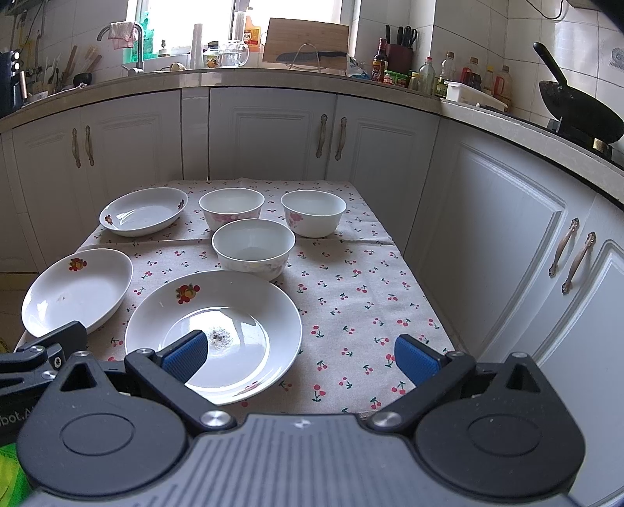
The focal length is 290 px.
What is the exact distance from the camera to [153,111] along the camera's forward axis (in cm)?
71.0

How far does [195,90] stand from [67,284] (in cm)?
66.0

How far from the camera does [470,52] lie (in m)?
0.831

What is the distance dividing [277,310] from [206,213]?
0.715 ft

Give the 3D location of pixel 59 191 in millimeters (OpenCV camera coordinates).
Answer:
(-910, -288, 778)

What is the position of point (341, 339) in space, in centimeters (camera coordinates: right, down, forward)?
(4.4, 8.1, 31.9)

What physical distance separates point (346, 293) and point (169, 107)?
767 millimetres

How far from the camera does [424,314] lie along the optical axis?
0.359 m

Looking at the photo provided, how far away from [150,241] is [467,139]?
2.871ft

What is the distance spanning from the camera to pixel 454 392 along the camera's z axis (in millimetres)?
69

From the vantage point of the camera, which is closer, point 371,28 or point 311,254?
point 311,254

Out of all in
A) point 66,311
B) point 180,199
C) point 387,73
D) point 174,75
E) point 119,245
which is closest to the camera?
point 66,311

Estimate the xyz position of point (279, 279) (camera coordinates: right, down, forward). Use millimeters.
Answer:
(-32, 15, 400)

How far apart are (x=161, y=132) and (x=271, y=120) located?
0.348 m

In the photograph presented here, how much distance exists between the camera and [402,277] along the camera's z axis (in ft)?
1.392

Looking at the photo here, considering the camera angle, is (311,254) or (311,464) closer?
(311,464)

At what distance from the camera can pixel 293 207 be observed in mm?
518

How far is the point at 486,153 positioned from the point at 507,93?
0.667m

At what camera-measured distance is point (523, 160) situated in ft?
1.699

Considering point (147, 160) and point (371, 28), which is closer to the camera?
point (147, 160)

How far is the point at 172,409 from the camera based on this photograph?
0.200 feet

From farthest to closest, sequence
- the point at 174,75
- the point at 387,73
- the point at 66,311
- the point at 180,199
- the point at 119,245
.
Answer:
the point at 387,73
the point at 174,75
the point at 180,199
the point at 119,245
the point at 66,311

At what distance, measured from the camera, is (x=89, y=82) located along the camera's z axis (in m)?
0.895
